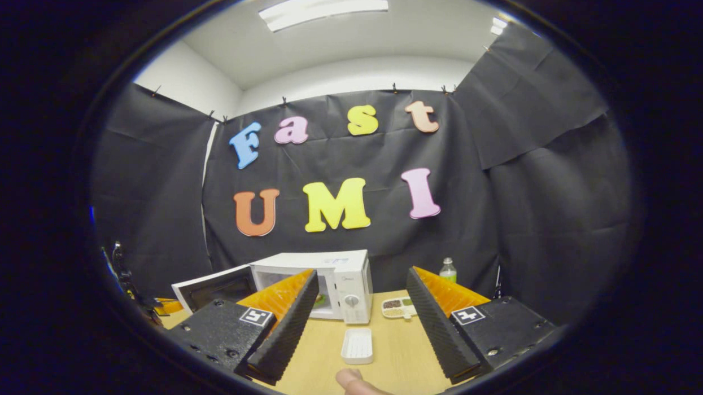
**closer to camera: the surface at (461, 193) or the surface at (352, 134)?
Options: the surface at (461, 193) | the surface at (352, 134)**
the surface at (461, 193)

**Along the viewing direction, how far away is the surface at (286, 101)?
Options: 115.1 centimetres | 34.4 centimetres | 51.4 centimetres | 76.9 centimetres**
115.1 centimetres

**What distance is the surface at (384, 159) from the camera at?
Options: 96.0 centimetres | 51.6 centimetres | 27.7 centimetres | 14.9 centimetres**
96.0 centimetres

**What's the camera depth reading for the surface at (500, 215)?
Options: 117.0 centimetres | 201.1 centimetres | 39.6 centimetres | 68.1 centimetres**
68.1 centimetres

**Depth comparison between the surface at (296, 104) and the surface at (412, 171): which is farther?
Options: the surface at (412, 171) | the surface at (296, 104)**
the surface at (296, 104)

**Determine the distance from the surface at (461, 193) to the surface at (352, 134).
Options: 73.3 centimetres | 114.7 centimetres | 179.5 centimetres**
73.3 centimetres

